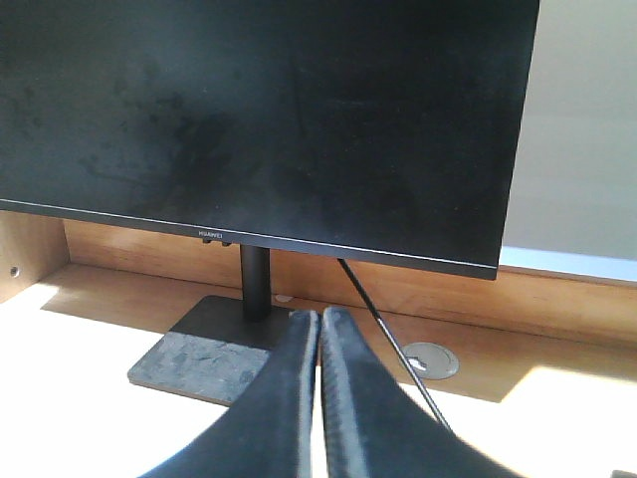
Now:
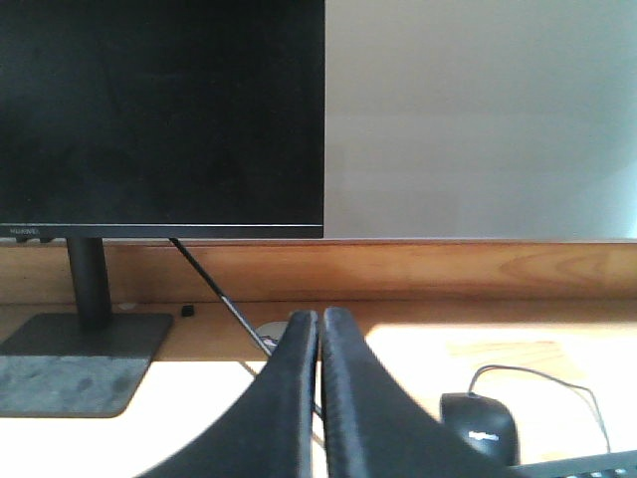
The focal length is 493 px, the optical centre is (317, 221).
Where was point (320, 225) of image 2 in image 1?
[494, 267]
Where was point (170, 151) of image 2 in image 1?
[347, 176]
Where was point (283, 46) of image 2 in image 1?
[479, 75]
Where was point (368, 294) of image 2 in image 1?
[529, 327]
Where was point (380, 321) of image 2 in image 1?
[541, 361]
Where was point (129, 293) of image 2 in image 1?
[286, 287]
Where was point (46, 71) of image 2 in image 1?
[243, 92]
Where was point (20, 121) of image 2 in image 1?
[217, 137]
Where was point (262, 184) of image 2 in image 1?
[435, 217]
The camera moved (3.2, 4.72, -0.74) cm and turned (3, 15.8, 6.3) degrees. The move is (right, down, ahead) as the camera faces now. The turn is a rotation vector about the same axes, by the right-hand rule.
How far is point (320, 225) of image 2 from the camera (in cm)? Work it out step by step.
Match in image 1: (494, 267)
Lens distortion: small
Corrected for the turn = (494, 267) rotated by (-3, -15.8, -6.3) degrees = (357, 278)
Shift in y = 278 - 225 = 53 px
Pixels from centre = 278 - 221 = 57 px
Depth = (focal length * move down - pixels from centre * move ahead) / shift = (493 * 4.72 - 57 * (-0.74)) / 53 = (2326.96 - (-42.18)) / 53 = 2369.14 / 53 = 44.7 cm
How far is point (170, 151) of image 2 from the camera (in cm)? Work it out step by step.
Match in image 1: (347, 176)
Lens distortion: small
Corrected for the turn = (347, 176) rotated by (-3, -15.8, -6.3) degrees = (206, 206)
Shift in y = 206 - 151 = 55 px
Pixels from centre = 206 - 221 = -15 px
Depth = (focal length * move down - pixels from centre * move ahead) / shift = (493 * 4.72 - (-15) * (-0.74)) / 55 = (2326.96 - 11.1) / 55 = 2315.86 / 55 = 42.1 cm
